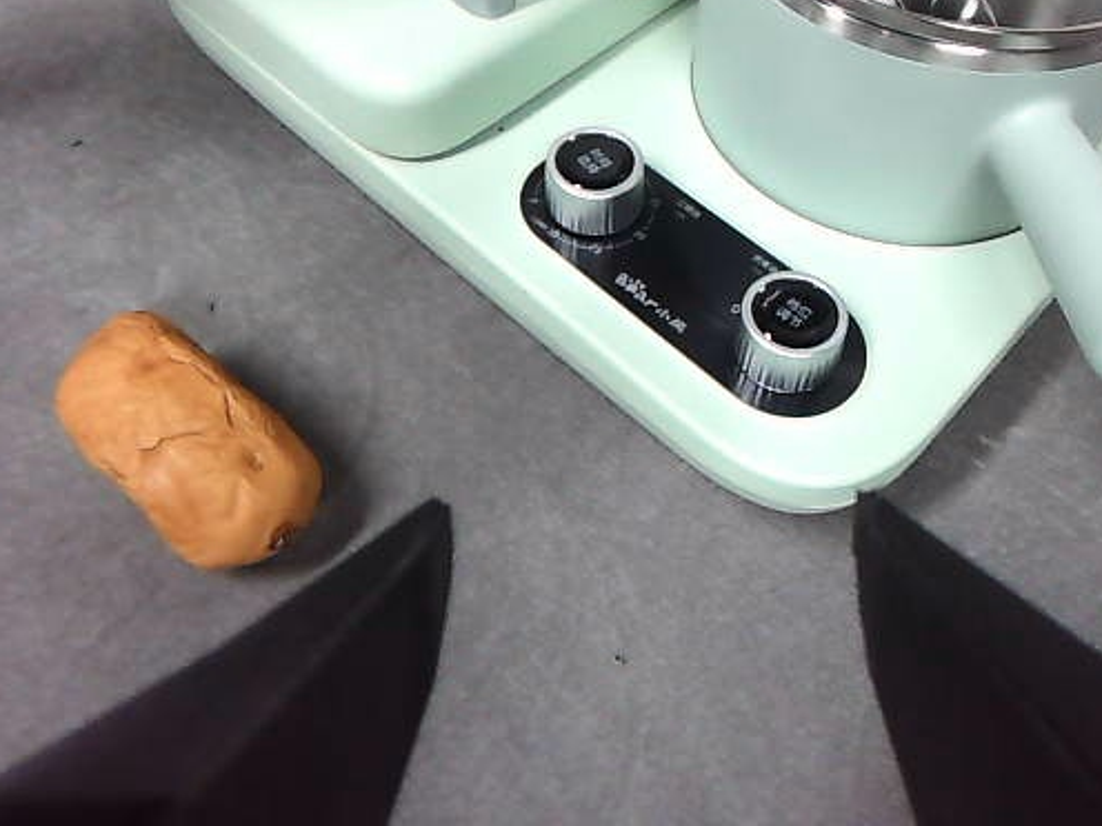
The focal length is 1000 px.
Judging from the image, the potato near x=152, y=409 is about 0.090 metres long.
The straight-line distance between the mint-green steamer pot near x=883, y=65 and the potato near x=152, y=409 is 0.237 metres.
